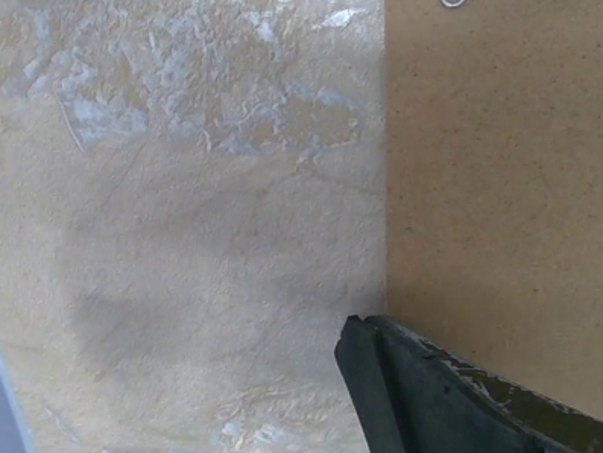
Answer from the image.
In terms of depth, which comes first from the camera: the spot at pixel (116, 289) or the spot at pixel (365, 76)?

The spot at pixel (365, 76).

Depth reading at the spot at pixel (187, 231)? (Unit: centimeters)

Approx. 15.9 centimeters.

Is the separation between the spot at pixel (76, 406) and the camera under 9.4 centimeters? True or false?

False.

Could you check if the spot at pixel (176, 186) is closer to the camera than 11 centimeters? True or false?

False.

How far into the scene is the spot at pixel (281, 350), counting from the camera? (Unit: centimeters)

Approx. 16.5 centimeters.

